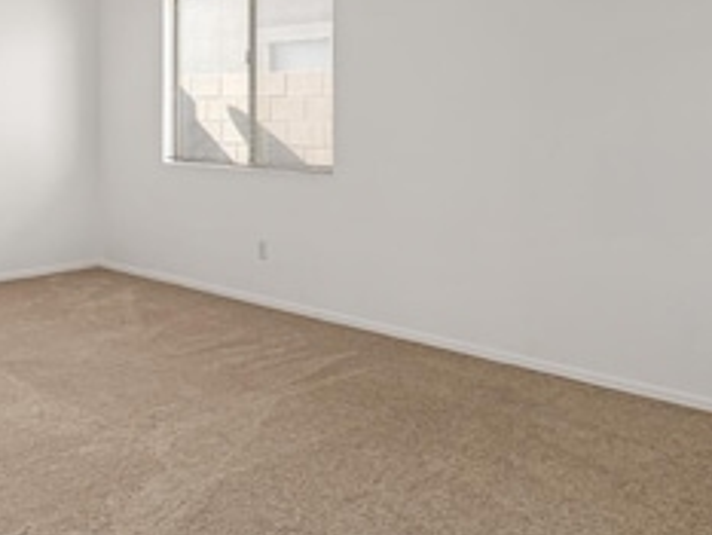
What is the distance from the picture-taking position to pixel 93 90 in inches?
256

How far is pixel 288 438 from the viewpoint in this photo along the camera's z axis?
347 cm

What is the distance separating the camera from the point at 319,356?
4.60m

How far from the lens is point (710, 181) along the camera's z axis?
3936 millimetres

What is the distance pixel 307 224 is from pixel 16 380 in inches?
79.7

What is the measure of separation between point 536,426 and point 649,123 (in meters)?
1.39

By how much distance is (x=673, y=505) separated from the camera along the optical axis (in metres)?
3.12

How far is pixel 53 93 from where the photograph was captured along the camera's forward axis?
6.23 meters

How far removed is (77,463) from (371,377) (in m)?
1.56

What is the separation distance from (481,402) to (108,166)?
12.3ft

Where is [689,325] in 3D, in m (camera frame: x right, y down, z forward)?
(1.37, 0.21, 4.08)

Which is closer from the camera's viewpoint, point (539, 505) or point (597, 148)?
point (539, 505)

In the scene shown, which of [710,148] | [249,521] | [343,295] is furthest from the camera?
[343,295]

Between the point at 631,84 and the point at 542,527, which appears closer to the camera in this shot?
the point at 542,527

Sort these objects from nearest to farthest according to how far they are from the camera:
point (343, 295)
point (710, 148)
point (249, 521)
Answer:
point (249, 521)
point (710, 148)
point (343, 295)

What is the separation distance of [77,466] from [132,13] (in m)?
4.04

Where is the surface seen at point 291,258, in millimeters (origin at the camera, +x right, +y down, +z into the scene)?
(-413, -75, 5495)

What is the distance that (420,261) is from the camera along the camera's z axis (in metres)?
4.90

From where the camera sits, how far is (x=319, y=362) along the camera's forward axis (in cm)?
449

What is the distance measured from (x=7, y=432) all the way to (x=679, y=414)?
8.85 feet

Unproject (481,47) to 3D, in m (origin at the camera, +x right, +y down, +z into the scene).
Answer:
(0.61, -1.12, 4.49)

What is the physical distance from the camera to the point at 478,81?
4.53 metres

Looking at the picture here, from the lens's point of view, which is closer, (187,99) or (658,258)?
(658,258)
